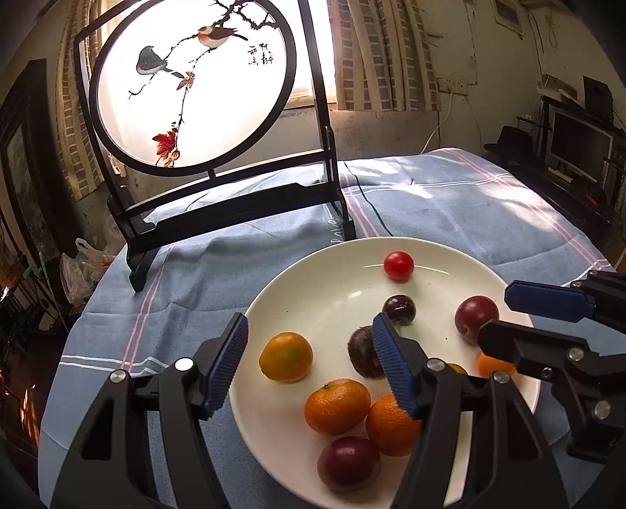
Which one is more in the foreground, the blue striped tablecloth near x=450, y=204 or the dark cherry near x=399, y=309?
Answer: dark cherry
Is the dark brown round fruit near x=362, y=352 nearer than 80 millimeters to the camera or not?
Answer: no
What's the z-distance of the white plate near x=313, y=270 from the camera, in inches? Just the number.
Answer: 9.6
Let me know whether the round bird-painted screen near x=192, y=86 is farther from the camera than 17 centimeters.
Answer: yes
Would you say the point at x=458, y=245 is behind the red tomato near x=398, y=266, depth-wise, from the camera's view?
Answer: yes
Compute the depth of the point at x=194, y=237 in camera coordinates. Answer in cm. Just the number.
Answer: 38.2
